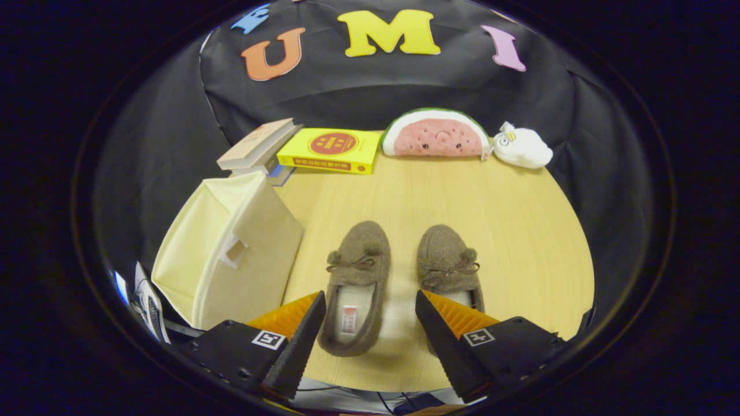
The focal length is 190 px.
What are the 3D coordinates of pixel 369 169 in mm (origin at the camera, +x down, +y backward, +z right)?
(-119, -456, -14)

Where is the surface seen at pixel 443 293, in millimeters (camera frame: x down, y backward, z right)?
(112, -191, 80)

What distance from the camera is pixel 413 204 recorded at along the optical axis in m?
0.386

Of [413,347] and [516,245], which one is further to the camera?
[516,245]

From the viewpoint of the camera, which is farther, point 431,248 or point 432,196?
point 432,196

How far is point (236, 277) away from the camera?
16.8 cm

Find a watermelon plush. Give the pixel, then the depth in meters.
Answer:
(436, 134), 0.425 meters

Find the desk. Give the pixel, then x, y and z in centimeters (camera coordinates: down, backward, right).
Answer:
(508,230), at (4.7, -31.6, 27.9)

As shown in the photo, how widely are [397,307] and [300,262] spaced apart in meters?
0.189

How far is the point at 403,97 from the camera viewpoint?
59.9 cm

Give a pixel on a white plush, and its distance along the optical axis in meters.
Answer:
(522, 147), 0.380 meters

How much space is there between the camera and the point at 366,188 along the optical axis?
43.0 centimetres

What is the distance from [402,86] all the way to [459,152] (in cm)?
40.4

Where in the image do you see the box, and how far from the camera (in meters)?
(228, 252), 0.164 meters

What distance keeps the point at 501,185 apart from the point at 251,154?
69.2 centimetres

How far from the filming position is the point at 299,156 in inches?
17.39

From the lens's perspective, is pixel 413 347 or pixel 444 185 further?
pixel 444 185

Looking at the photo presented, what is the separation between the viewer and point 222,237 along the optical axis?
6.25 inches

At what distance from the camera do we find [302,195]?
1.398ft

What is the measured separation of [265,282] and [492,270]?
37.0 cm

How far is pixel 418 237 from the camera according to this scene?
32.7cm
